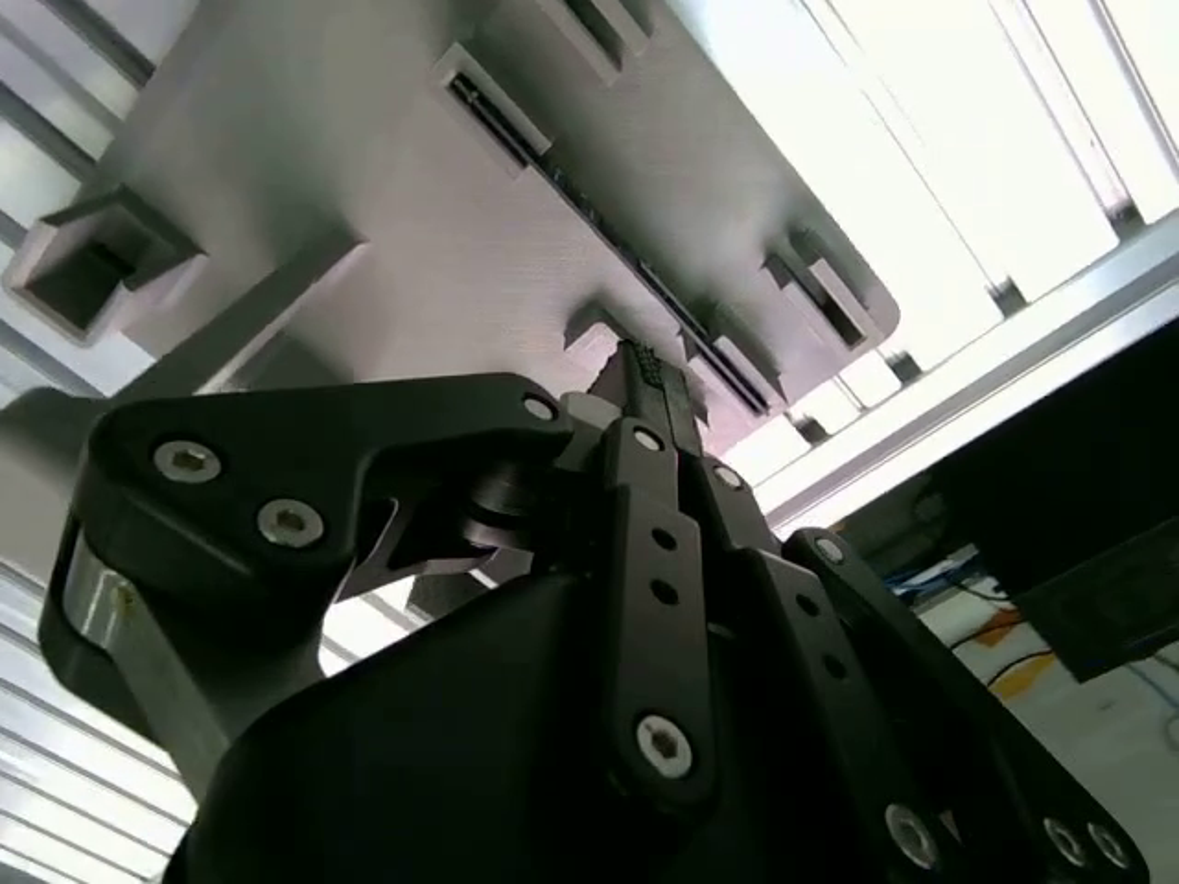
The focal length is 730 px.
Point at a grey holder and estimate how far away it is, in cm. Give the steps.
Pixel: (104, 262)
Endpoints: (56, 326), (150, 206)
Size in pixels = sqrt((150 - 56)**2 + (326 - 206)**2) = 152 px
Actual size ~ 4.8 cm
Depth = focal length * actual size / size in pixels = 730 * 4.8 / 152 = 23.1 cm
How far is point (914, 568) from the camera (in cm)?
135.4
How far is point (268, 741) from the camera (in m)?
0.06
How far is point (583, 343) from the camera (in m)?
0.24
